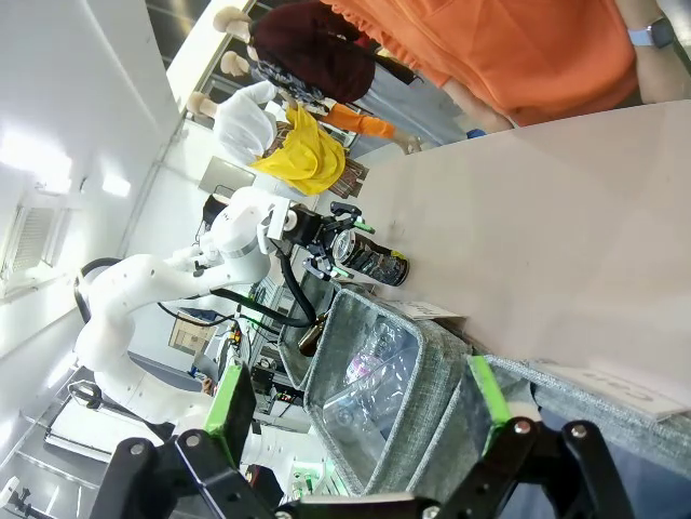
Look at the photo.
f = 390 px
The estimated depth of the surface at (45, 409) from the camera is eight feet.
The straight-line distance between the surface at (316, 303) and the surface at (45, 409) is ten feet.
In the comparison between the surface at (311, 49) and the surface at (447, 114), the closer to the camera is the surface at (311, 49).
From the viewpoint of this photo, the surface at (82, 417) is eight feet away.
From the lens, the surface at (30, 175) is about six feet away.
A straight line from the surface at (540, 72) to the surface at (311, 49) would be five feet long.
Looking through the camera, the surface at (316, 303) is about three feet away.
